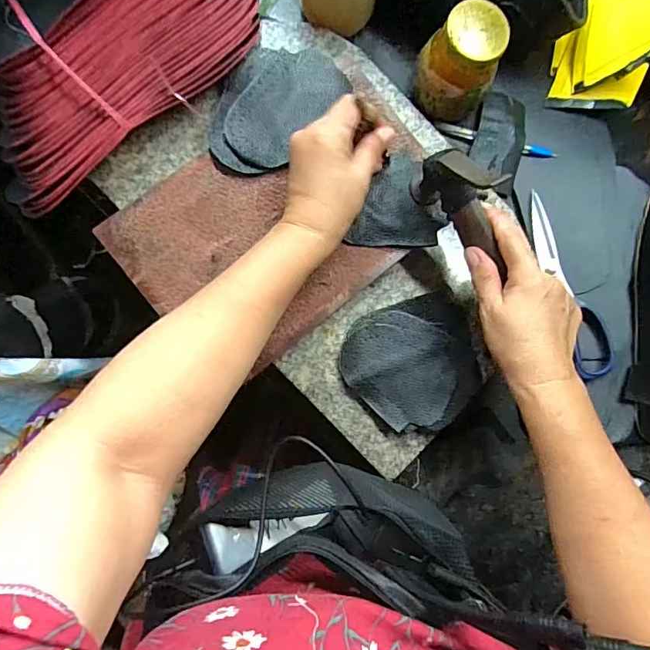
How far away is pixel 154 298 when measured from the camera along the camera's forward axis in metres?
0.40

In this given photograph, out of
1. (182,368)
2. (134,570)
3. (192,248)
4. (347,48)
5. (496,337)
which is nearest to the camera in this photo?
(134,570)

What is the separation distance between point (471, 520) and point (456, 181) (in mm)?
308

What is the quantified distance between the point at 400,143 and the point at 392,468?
0.977 ft

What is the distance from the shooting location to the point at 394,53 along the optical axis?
1.586 ft

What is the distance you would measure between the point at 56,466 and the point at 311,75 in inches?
14.58

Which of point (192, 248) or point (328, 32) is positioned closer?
point (192, 248)

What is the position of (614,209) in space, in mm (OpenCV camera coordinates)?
(287, -114, 448)

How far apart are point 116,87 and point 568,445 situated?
44.7cm

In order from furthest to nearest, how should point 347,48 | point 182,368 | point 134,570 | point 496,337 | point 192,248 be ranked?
point 347,48
point 192,248
point 496,337
point 182,368
point 134,570

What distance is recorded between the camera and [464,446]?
0.44 metres

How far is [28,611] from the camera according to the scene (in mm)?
165

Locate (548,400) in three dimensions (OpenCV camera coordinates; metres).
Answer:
(0.160, 0.054, 0.319)

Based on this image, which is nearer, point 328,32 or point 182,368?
point 182,368

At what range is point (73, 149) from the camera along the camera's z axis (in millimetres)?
388

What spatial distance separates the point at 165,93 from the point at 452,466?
41.8 cm

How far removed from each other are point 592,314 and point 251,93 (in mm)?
377

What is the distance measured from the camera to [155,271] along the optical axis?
397mm

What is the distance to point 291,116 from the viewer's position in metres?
0.42

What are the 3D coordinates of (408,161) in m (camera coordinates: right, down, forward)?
(0.076, -0.148, 0.423)

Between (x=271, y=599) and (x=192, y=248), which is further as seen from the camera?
(x=192, y=248)

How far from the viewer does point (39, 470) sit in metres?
0.23

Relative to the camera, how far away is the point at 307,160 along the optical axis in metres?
0.35
